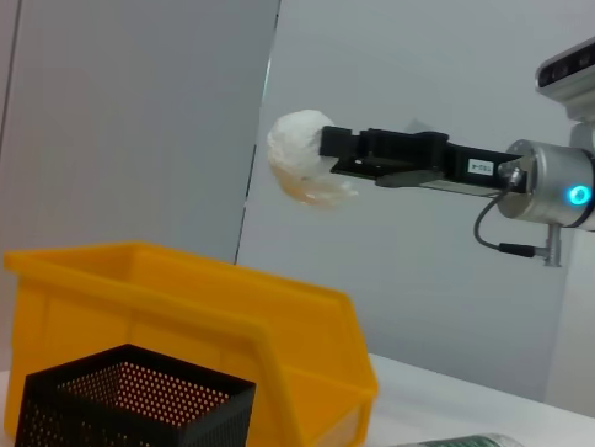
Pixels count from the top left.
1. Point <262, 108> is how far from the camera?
0.936 m.
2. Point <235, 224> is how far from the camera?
0.935 m.
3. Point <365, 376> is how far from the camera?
0.515 m.
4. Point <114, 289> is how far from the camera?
0.441 m.
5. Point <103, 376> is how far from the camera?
0.345 m.
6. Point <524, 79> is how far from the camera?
0.865 m.
